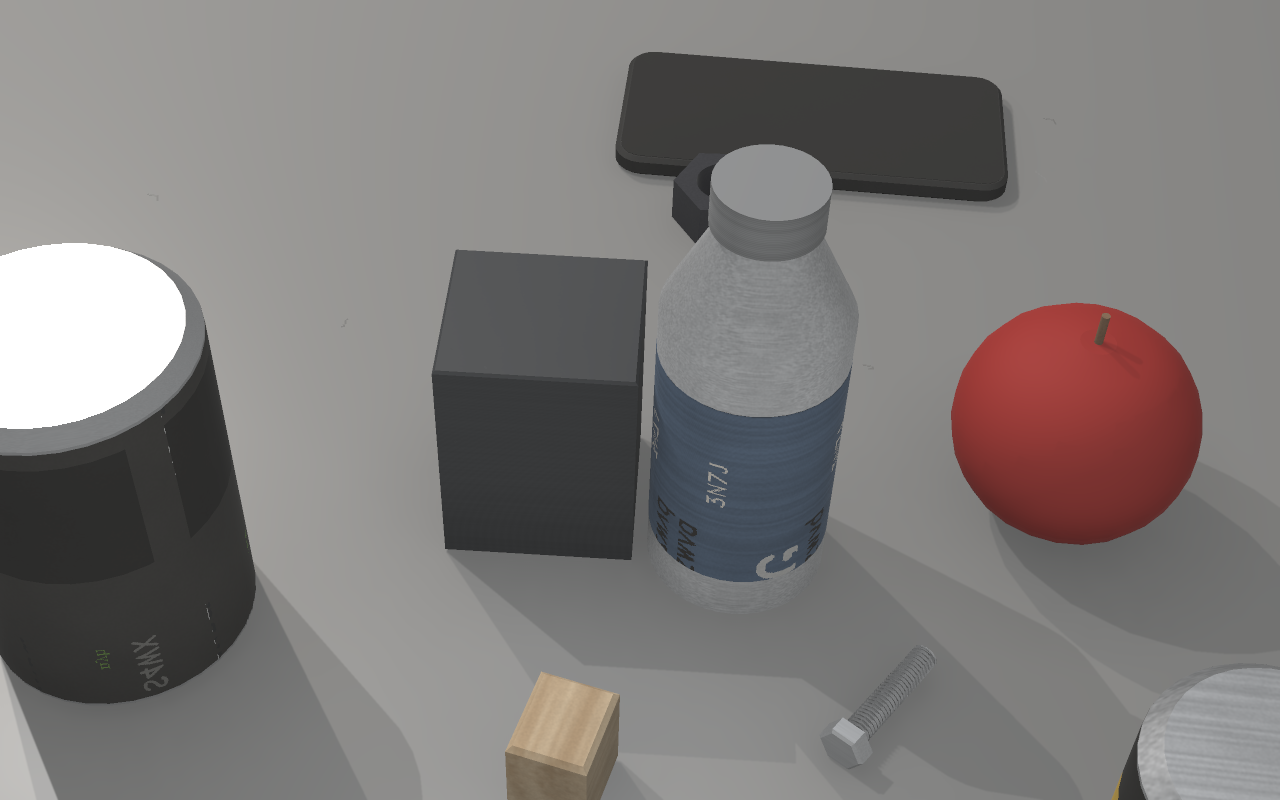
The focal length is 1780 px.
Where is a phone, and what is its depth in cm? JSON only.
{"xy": [821, 120], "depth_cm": 67.5}
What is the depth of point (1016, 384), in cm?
50.7
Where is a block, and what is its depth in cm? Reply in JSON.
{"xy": [563, 742], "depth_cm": 45.1}
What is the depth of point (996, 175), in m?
0.66
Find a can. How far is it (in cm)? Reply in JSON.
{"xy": [113, 480], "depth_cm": 42.9}
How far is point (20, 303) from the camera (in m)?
0.44
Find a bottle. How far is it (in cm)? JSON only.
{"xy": [750, 388], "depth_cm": 45.4}
